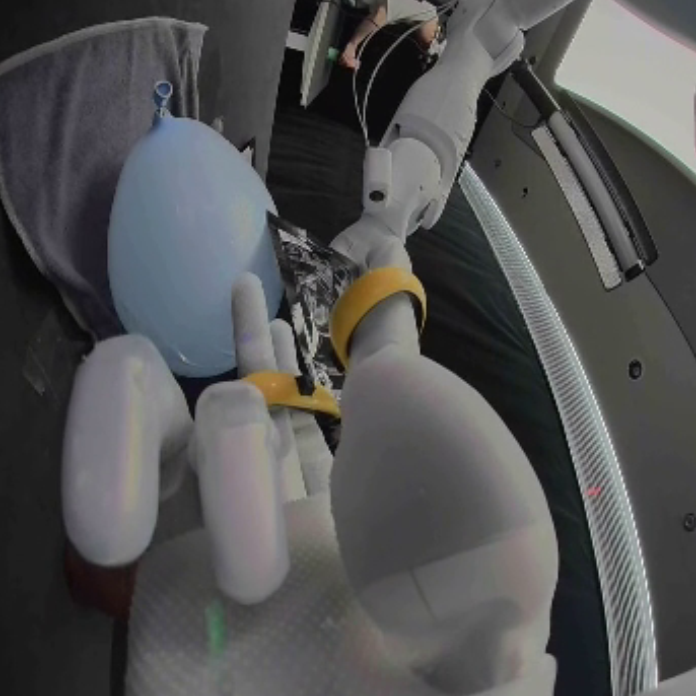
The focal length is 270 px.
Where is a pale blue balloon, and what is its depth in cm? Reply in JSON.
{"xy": [187, 212], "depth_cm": 15.4}
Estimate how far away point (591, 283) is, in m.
1.247
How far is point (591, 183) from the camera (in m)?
0.417
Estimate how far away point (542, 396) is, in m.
1.394
